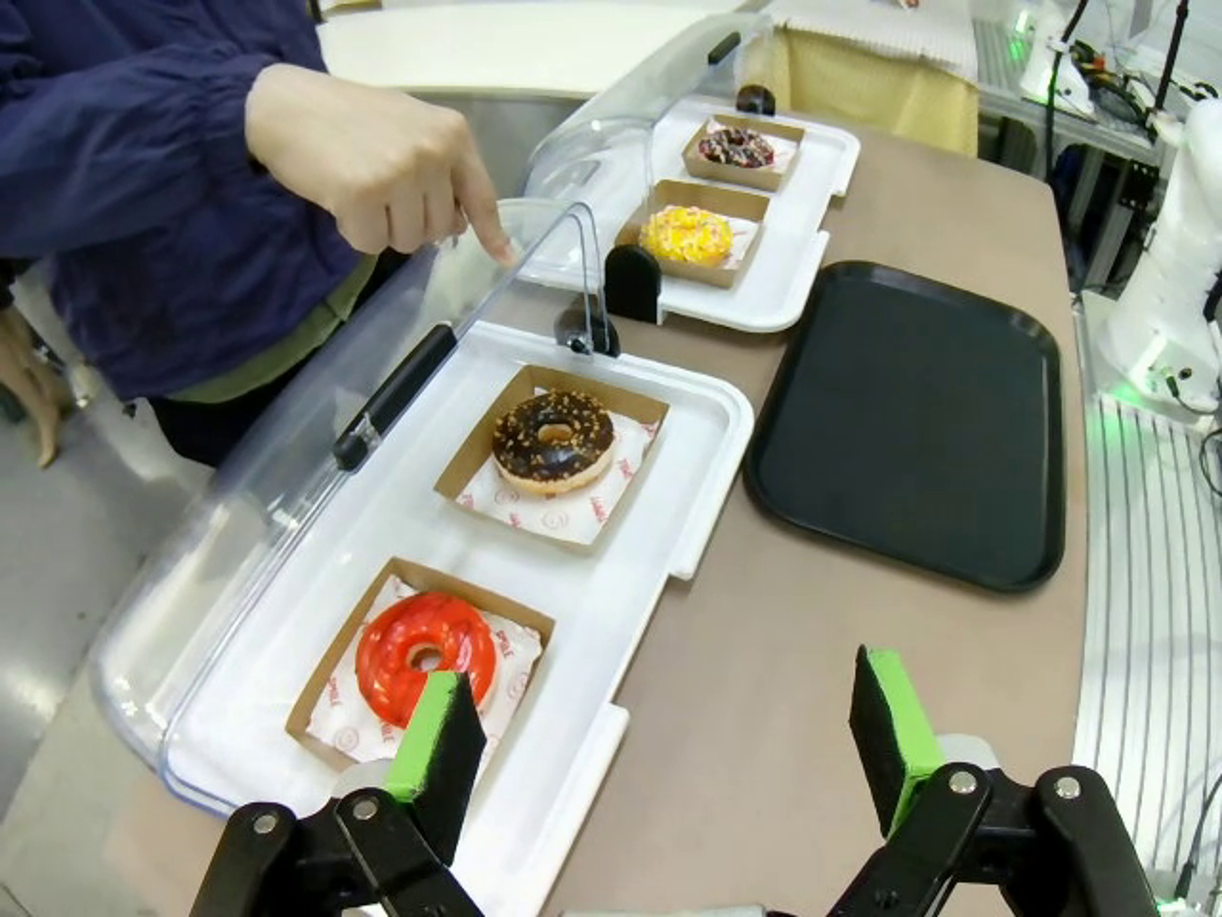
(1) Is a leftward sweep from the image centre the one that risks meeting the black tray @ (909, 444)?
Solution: no
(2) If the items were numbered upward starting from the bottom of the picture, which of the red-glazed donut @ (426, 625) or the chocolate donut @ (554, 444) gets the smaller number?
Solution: the red-glazed donut
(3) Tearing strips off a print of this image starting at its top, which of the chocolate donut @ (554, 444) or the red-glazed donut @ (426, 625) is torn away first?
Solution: the chocolate donut
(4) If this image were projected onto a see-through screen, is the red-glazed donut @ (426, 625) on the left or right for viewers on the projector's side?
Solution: left
